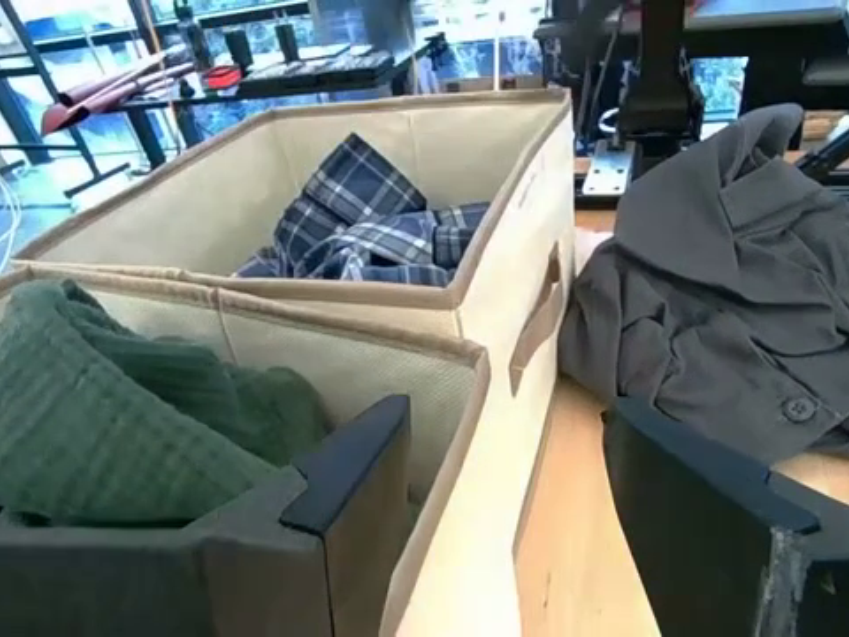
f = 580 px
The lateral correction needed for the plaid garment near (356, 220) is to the left.
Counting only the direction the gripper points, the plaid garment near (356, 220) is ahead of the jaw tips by 32.7cm.
